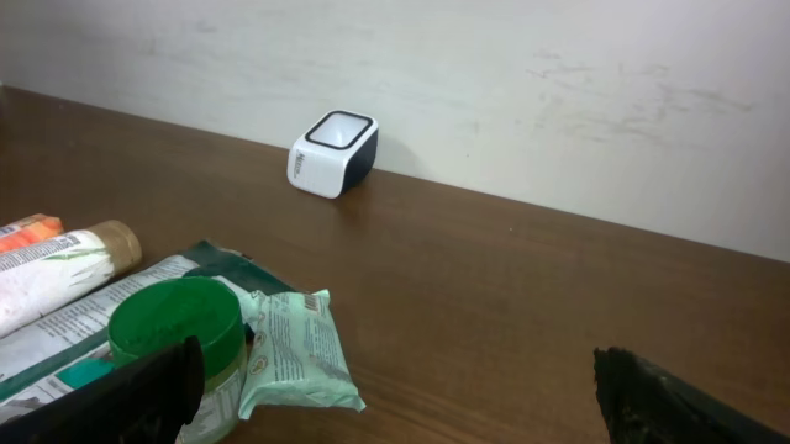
Getting the fingertips onto the pale green wipes packet requires moving 58 millimeters left, 116 millimeters down and 114 millimeters forward.
The left/right gap between the gripper fingers and the green lid measures 117 millimeters left.
